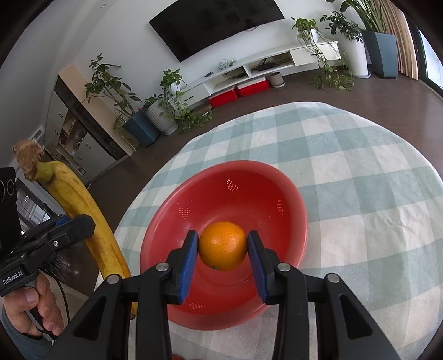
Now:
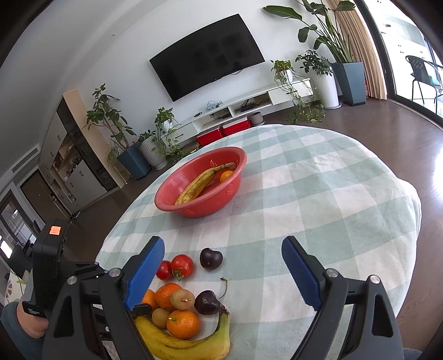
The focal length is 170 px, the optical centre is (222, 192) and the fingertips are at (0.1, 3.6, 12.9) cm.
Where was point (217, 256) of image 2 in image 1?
out of view
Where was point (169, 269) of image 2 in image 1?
out of view
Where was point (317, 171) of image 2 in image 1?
[403, 245]
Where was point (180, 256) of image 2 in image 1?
out of view
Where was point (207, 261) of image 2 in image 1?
out of view
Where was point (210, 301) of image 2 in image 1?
out of view
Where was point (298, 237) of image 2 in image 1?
out of view
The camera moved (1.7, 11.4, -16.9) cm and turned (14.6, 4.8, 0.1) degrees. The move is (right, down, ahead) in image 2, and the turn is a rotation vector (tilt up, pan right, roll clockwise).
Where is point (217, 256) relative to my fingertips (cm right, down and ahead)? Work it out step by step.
In image 1: out of view, so can't triangulate
Depth ~ 20.2 cm
Right of the camera ~ -0.6 cm
Down from the camera ~ 8.0 cm
Offset = (right, down, depth) - fingertips = (-0.6, 8.0, 20.2) - (0.1, 3.6, 12.9) = (-0.7, 4.4, 7.3) cm
Would the fingertips close on that exact spot? no
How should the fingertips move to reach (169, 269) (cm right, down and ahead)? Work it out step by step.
In image 1: out of view, so can't triangulate
Depth ~ 21.2 cm
Right of the camera ~ -7.3 cm
Down from the camera ~ 10.8 cm
Offset = (right, down, depth) - fingertips = (-7.3, 10.8, 21.2) - (0.1, 3.6, 12.9) = (-7.4, 7.2, 8.3) cm
Would the fingertips close on that exact spot? no
